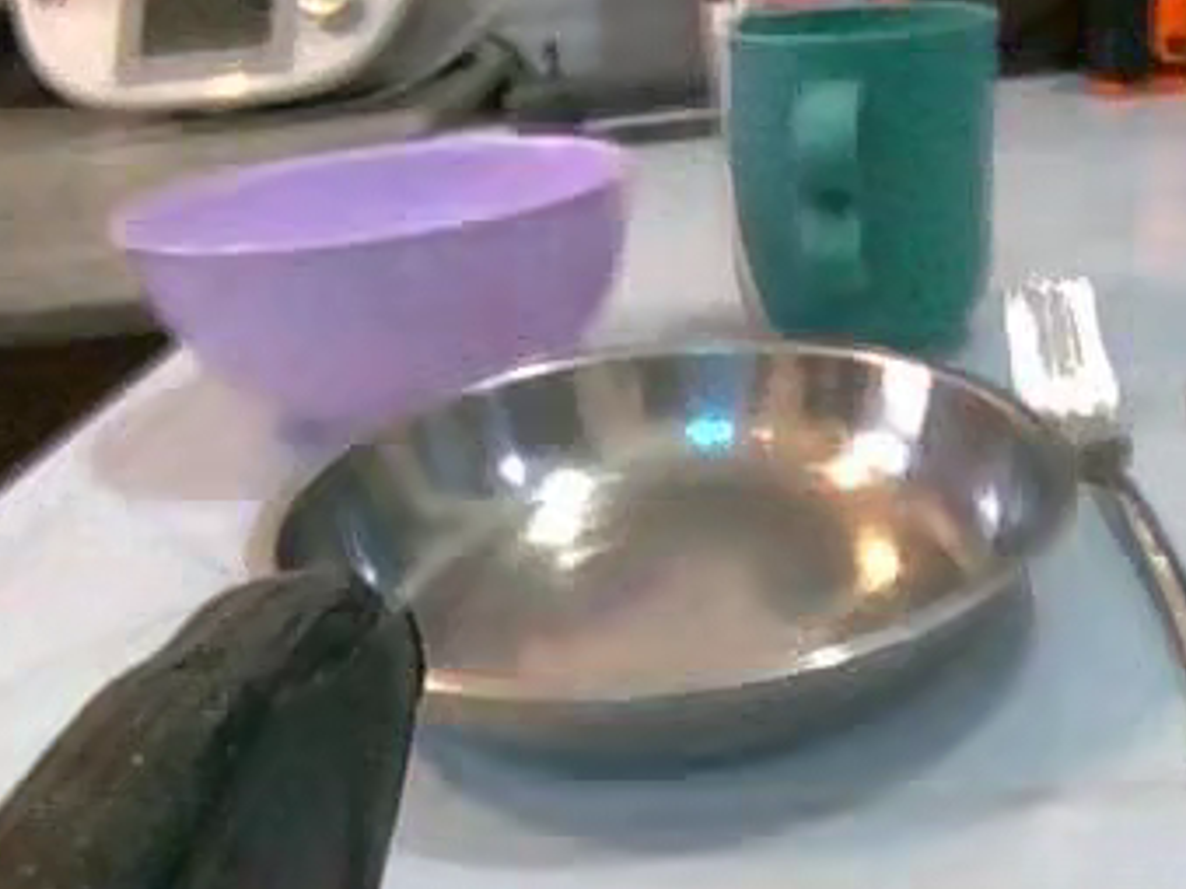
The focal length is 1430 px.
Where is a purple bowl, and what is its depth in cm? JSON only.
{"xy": [376, 264], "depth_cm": 34.0}
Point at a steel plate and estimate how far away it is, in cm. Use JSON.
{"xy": [673, 540], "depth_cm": 31.8}
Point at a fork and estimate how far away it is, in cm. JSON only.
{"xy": [1149, 526], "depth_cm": 30.8}
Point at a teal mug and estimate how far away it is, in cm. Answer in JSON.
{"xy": [865, 166], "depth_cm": 37.0}
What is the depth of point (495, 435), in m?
0.336
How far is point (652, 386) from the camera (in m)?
0.346
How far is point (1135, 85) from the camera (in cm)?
78.7
